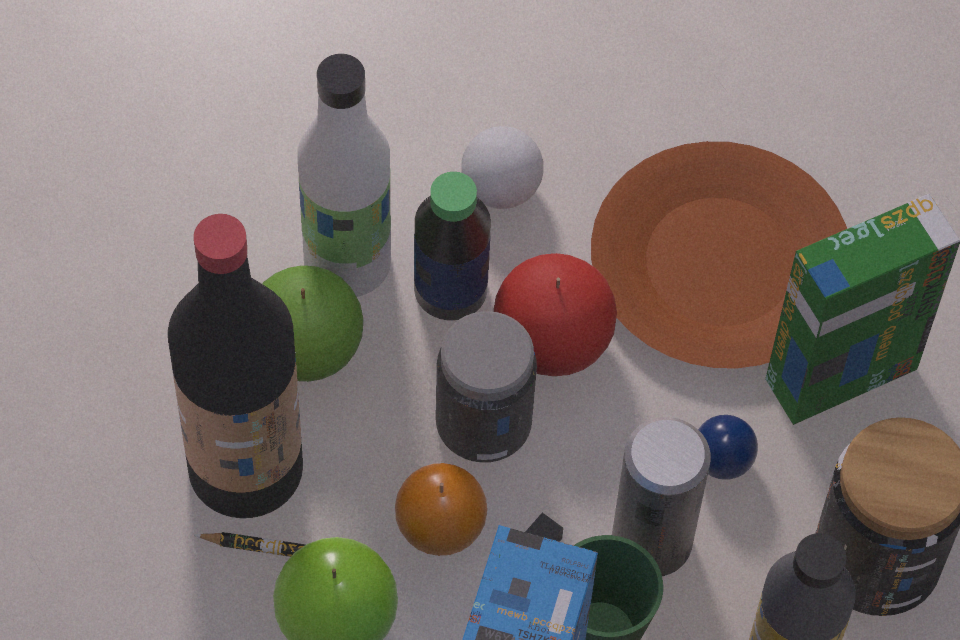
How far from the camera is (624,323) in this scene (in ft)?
6.366

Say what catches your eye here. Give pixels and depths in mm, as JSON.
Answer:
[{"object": "ball", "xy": [729, 446], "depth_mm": 1870}, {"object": "bottle", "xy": [451, 248], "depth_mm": 1875}]

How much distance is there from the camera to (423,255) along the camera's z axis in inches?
74.63

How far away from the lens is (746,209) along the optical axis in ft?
6.559

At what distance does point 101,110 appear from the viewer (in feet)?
6.663

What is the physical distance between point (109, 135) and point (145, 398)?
0.210 metres

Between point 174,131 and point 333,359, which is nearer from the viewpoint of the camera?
point 333,359

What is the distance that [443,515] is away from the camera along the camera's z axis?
6.003ft

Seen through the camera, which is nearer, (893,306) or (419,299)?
(893,306)

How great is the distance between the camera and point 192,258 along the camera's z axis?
77.76 inches

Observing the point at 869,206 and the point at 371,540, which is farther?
the point at 869,206

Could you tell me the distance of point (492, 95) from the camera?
204.5cm

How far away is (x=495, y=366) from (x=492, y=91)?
0.963ft

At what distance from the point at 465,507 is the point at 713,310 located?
0.805 ft

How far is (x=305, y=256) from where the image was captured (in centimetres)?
195.1

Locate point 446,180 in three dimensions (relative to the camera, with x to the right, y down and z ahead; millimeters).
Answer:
(-22, -90, 1860)

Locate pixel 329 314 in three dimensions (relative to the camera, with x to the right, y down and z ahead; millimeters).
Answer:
(-98, -4, 1880)

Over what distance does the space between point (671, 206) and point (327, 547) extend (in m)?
0.374
